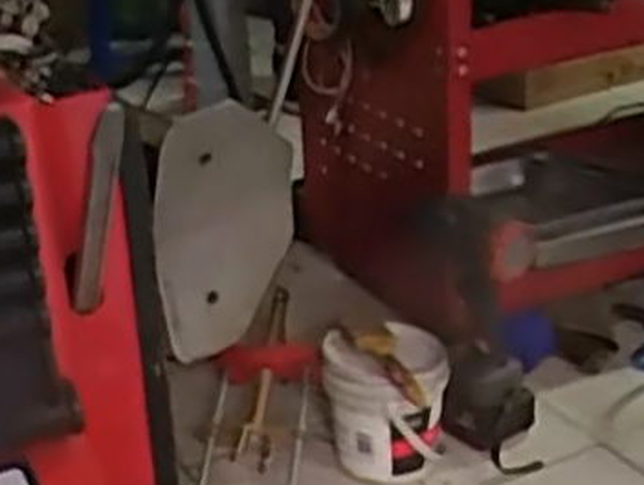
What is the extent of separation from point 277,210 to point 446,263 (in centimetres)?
29.2

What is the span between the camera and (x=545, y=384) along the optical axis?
143.8 cm

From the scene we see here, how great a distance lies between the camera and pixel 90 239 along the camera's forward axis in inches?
37.48

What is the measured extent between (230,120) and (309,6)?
0.410 metres

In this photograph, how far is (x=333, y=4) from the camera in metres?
1.392

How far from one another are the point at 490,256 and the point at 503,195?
40.6cm

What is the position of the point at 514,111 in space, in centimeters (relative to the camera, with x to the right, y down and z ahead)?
(35.5, -24.2, 233.1)

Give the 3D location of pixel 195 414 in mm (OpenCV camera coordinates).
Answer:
(-134, 181, 1304)

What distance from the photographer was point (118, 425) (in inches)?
54.37

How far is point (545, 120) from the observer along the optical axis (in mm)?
2324

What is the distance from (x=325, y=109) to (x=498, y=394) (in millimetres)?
418

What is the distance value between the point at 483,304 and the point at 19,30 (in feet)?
2.240

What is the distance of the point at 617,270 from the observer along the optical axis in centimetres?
149.7

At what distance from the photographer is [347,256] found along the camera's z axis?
1633 millimetres

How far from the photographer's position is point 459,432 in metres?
1.317

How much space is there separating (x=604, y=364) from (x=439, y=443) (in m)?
0.259

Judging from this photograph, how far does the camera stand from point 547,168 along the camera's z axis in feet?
5.411

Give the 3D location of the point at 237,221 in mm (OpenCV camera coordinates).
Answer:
(-77, -19, 1122)

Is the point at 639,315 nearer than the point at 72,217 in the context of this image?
No
